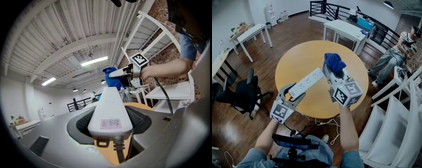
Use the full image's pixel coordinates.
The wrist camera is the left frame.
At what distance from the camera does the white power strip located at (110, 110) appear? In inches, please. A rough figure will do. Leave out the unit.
3

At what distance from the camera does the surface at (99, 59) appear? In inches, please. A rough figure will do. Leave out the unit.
76

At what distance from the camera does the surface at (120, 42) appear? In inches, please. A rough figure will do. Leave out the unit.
62

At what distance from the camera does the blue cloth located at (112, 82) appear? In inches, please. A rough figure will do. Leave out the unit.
9

